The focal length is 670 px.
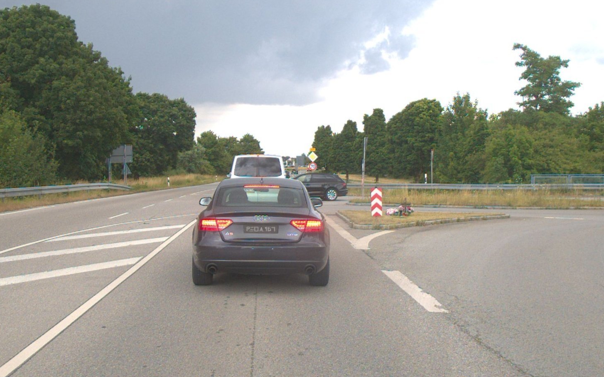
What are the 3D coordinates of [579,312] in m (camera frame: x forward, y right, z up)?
(7.55, 3.06, -1.31)

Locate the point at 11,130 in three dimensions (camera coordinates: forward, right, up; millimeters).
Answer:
(30388, -13407, 2524)

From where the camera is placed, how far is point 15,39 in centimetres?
4321

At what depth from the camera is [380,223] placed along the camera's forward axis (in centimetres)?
1810

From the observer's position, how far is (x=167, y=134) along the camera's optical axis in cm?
7525

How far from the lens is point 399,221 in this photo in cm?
1861

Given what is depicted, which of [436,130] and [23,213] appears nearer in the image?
[23,213]

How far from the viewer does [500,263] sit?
453 inches

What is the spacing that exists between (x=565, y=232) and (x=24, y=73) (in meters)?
35.9

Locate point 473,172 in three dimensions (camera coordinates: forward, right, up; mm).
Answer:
(54868, 13907, 1232)

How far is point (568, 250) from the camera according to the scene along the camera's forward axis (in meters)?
13.6

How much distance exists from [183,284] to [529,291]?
4.57 metres

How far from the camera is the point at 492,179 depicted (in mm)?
44149

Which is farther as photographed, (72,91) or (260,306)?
(72,91)

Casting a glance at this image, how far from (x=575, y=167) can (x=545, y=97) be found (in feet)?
22.0

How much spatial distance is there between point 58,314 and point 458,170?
58.3 m

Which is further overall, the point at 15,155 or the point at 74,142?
the point at 74,142

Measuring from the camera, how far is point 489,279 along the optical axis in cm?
970

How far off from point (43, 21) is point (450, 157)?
37746 millimetres

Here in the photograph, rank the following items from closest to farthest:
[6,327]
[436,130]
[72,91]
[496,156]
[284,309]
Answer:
1. [6,327]
2. [284,309]
3. [72,91]
4. [496,156]
5. [436,130]

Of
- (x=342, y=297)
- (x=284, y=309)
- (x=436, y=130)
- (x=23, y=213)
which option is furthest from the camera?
(x=436, y=130)

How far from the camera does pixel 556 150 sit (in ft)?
145

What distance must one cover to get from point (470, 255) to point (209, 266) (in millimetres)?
6136
